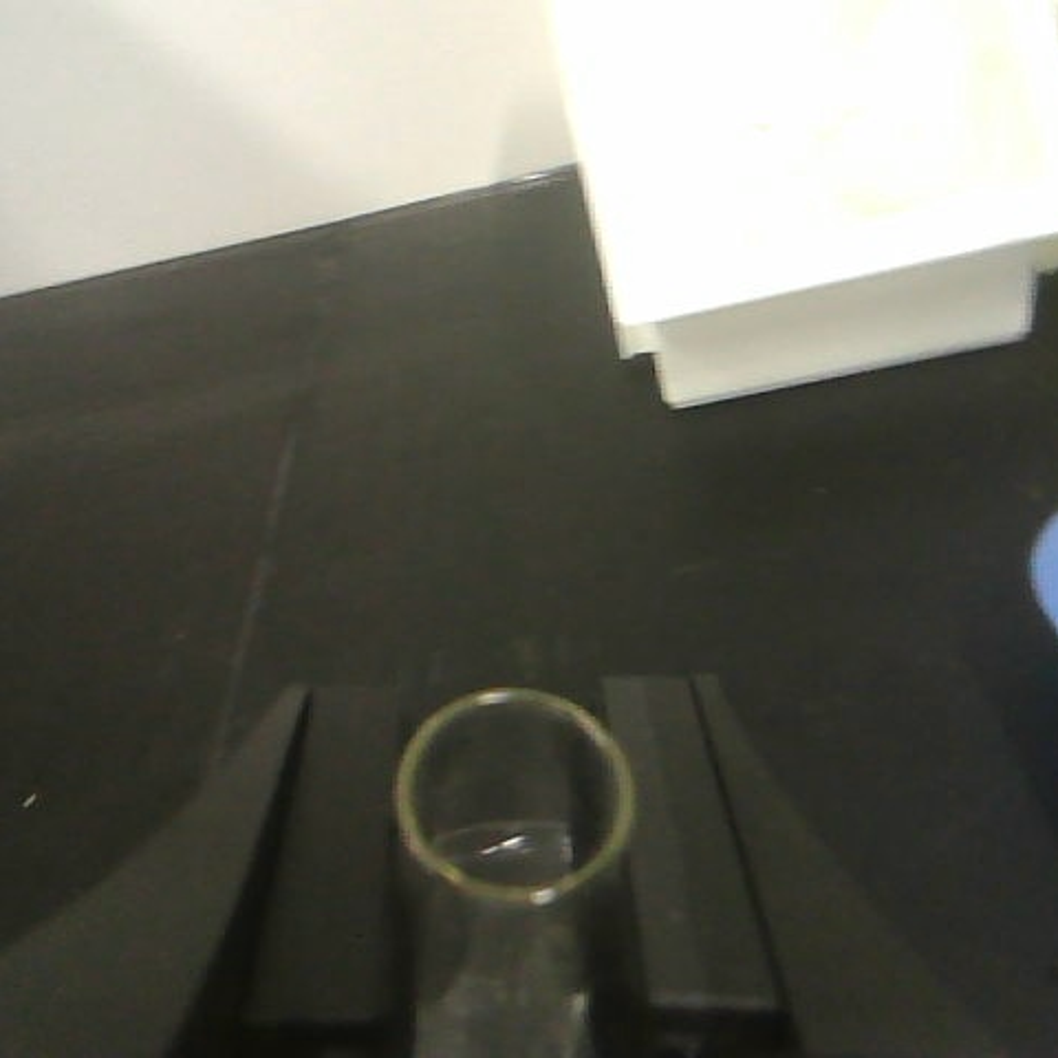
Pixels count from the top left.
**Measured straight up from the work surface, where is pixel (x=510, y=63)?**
~6 centimeters

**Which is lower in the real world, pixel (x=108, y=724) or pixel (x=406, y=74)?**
pixel (x=108, y=724)

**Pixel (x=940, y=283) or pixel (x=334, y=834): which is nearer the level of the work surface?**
pixel (x=940, y=283)

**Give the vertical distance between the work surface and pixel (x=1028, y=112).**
~8 centimeters

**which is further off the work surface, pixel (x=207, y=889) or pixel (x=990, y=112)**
pixel (x=207, y=889)

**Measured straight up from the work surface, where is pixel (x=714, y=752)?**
~16 centimeters

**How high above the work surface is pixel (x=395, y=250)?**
~0 centimeters

